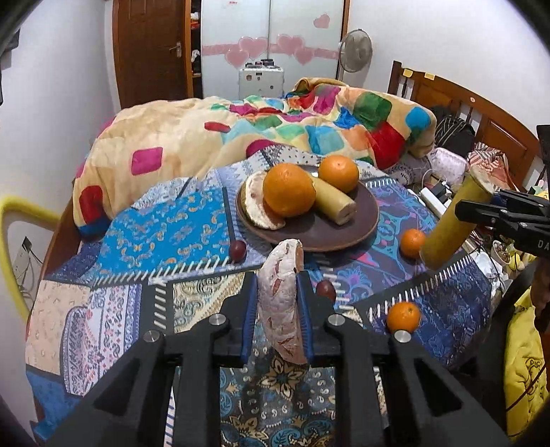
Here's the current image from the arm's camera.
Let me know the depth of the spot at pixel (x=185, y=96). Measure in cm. 168.4
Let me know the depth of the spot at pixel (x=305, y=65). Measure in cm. 170.0
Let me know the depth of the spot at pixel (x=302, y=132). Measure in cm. 58.6
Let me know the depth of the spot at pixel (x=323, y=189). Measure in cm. 27.5
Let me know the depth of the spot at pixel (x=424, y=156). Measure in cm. 70.9
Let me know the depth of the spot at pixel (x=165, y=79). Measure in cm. 183.2
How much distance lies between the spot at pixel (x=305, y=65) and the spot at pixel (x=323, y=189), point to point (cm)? 207.3
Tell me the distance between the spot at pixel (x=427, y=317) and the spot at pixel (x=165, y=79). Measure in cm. 276.7
